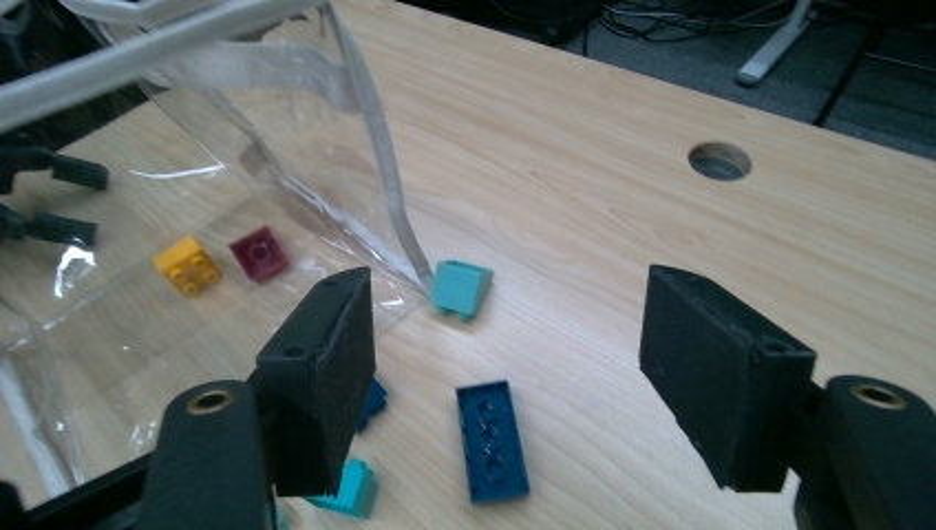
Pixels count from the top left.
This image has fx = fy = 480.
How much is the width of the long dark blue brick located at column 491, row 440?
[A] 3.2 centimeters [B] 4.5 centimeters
A
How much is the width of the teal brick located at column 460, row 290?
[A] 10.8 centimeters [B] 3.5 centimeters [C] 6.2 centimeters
B
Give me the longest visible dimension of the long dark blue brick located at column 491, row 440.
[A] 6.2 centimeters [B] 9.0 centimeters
A
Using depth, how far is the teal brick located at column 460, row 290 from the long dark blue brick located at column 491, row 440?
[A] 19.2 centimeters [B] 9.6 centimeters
B
